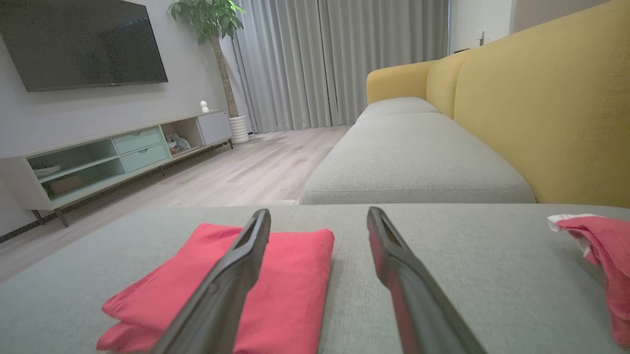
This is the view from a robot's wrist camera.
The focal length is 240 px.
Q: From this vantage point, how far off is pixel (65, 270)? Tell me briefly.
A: The scene depth at pixel (65, 270) is 0.37 m.
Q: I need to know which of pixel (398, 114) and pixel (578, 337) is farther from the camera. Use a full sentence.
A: From the camera's viewpoint, the farther of pixel (398, 114) and pixel (578, 337) is pixel (398, 114).
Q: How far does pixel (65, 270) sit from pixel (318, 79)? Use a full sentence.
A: Pixel (65, 270) lies at a distance from pixel (318, 79) of about 3.55 m.
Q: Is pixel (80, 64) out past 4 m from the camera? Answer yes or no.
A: No
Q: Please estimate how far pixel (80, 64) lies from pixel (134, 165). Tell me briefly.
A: The 3D distance between pixel (80, 64) and pixel (134, 165) comes to 0.84 m.
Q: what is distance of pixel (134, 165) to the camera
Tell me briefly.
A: Judging by eye, pixel (134, 165) is 1.92 m from the camera.
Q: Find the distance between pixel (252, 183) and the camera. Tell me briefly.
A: Pixel (252, 183) sits 1.76 m from the camera.
